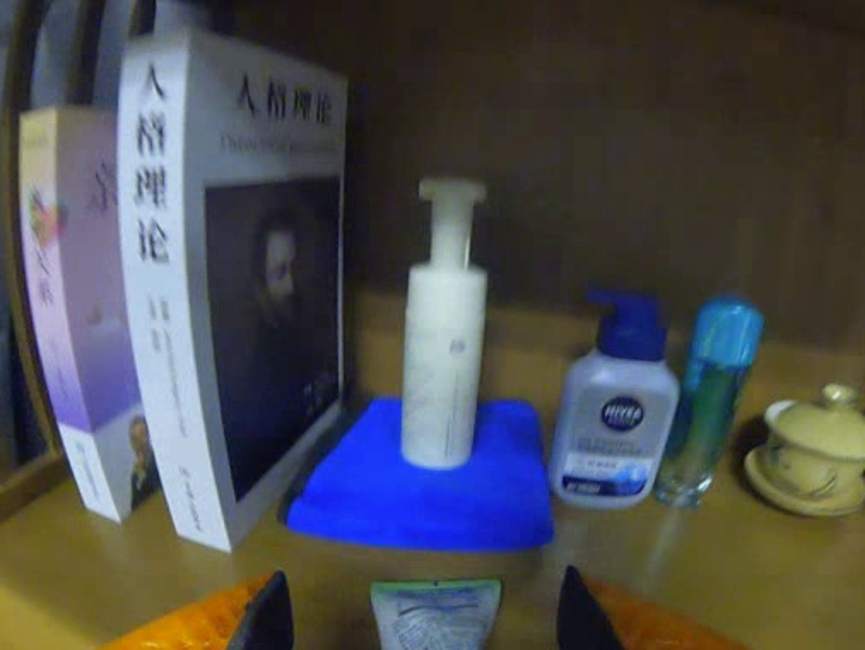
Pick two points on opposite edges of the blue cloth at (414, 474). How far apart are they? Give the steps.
Physical size: about 12.4 cm
Opposite edges: (314, 473), (545, 476)
Apparent size = sqrt((545 - 314)^2 + (476 - 473)^2) = 231 px
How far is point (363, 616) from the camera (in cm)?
22.0
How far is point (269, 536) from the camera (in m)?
0.27
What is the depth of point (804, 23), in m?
0.25
